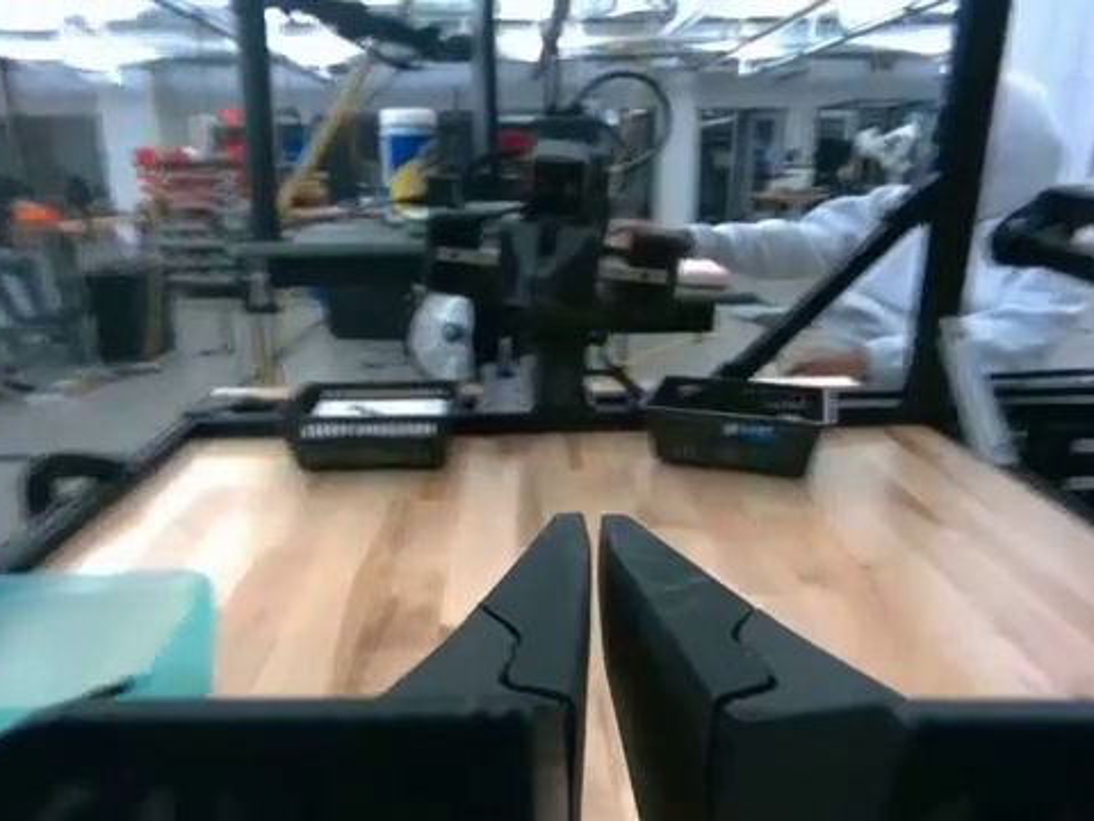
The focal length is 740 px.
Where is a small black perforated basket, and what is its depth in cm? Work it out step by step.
Pixel: (386, 441)
Edge pixels: (288, 425), (447, 425)
Size in the image = 447 - 288 = 159 px
Real size ~ 13.2 cm
Depth = focal length * real size / size in the image = 740 * 13.2 / 159 = 61.4 cm
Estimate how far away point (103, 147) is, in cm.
415.8
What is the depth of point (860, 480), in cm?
59.8
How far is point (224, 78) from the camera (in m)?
4.259
